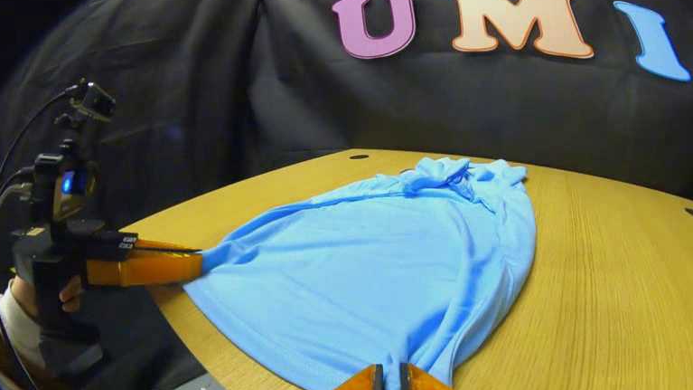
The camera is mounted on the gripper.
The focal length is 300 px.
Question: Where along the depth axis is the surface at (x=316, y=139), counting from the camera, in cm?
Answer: 96.7 cm

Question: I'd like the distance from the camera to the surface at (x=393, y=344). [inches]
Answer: 6.2 in

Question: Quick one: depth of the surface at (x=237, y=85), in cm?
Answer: 94.5 cm

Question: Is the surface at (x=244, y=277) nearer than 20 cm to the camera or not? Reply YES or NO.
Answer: NO

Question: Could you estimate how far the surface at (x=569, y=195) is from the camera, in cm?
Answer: 39.1 cm

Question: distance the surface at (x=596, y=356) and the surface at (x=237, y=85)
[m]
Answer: 1.170 m

